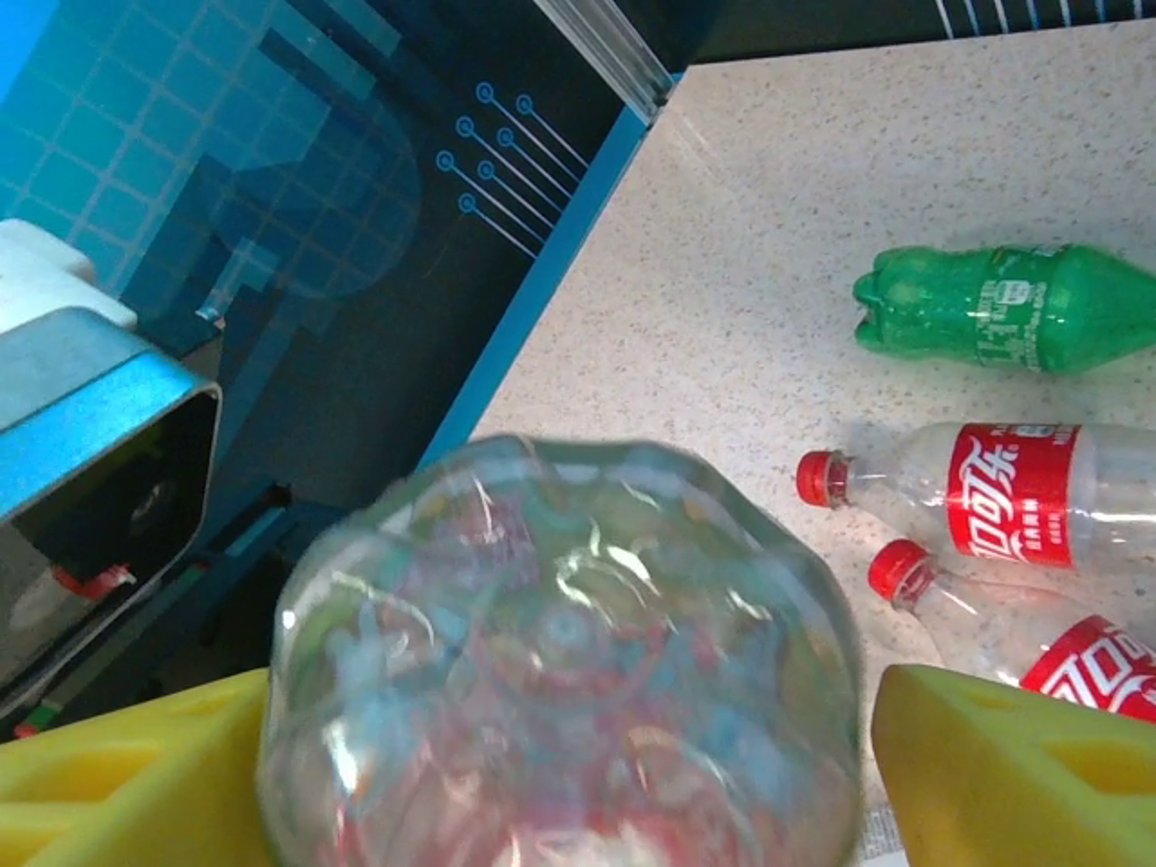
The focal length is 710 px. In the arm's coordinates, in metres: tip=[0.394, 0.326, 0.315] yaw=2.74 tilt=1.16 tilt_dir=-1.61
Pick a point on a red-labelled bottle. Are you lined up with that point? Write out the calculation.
Red-labelled bottle: pixel (1034, 640)
Spot straight below the gripper: (1052, 832)
Error right in the picture ≈ 0.023 m, ignoring height (the point only appears left of the landing spot because of the viewpoint)
Error up in the picture ≈ 0.060 m
Picture right, in the arm's axes = (cos(yaw), sin(yaw)) = (cos(2.74), sin(2.74)) = (-0.920, 0.391)
Picture up, in the arm's axes = (-sin(yaw), cos(yaw)) = (-0.391, -0.920)
Move = error right * picture right + error up * picture up = 0.023 * (-0.920, 0.391) + 0.060 * (-0.391, -0.920) = (-0.045, -0.046) m
Goal = tip + move = (0.394, 0.326) + (-0.045, -0.046) = (0.349, 0.280) m
Distance to move = sqrt((-0.045)^2 + (-0.046)^2) = 0.064 m
Lined up (within 0.02 m)? 0.064 >= 0.02, so no
